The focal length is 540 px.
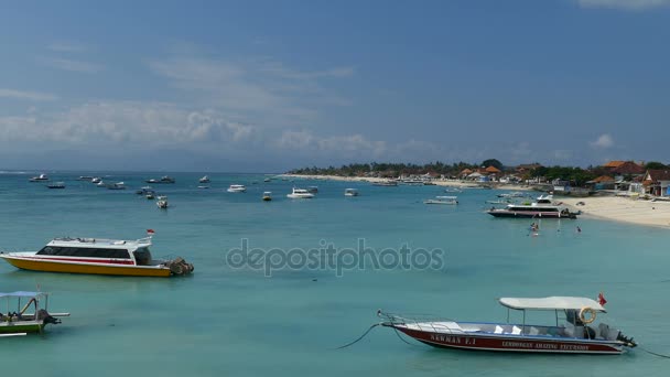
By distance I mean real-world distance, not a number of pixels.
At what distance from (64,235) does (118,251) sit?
2485cm

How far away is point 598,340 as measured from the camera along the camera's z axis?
19.2m

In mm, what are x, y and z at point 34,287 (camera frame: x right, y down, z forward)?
(-15990, 5252, 28938)

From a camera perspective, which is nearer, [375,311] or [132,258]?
[375,311]

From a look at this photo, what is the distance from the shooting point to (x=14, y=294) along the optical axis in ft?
65.6

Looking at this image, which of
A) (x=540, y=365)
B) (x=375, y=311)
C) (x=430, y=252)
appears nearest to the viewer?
(x=540, y=365)

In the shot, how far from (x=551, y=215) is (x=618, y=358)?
57859 mm

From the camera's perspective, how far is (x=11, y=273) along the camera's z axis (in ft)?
105

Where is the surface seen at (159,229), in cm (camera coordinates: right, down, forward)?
(-1840, 432, 5688)

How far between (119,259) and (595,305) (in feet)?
80.0

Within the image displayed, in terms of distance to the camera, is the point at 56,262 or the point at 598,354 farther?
the point at 56,262

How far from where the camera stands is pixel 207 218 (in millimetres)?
69312

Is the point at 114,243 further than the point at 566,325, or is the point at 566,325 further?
the point at 114,243

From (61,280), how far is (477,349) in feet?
75.4

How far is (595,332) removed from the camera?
19578 mm

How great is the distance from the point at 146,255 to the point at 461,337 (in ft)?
65.1

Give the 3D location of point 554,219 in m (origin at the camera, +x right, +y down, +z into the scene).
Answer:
(29.30, 4.19, 72.44)

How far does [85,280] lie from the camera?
1191 inches

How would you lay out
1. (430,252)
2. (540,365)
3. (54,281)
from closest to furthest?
(540,365) < (54,281) < (430,252)

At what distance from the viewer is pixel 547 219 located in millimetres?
73125

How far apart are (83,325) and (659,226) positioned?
60.9m

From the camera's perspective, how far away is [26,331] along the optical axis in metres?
20.4

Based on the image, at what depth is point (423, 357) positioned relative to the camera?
1917cm
